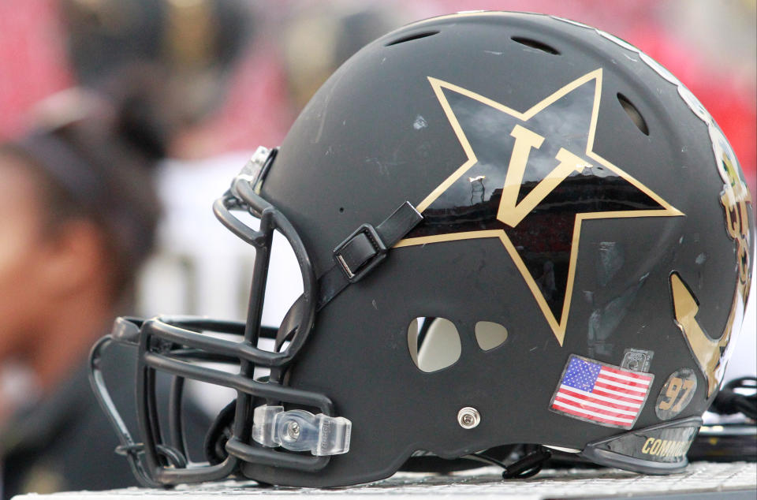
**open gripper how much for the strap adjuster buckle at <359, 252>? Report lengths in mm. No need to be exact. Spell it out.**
Thirty-two millimetres

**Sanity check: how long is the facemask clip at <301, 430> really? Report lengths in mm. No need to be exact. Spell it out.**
Fifty-six millimetres

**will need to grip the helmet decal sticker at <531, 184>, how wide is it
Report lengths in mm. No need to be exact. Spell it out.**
One hundred fifty-one millimetres

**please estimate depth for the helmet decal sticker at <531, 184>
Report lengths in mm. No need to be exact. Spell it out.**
Seven hundred nine millimetres

